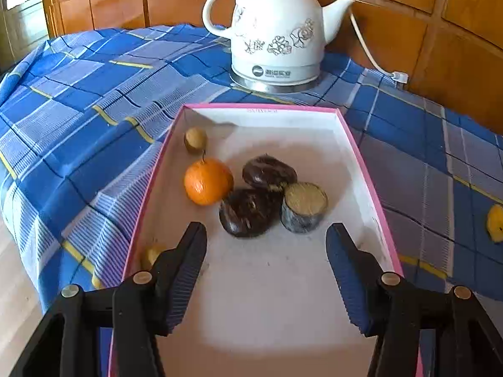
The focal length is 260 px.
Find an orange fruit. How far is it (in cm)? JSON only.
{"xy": [207, 180], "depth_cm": 20.2}
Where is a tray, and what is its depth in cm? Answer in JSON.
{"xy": [266, 335], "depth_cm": 14.3}
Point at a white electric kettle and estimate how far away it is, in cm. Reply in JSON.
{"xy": [280, 31], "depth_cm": 31.8}
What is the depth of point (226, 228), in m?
0.19
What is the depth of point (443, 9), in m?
0.33
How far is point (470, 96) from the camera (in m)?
0.40
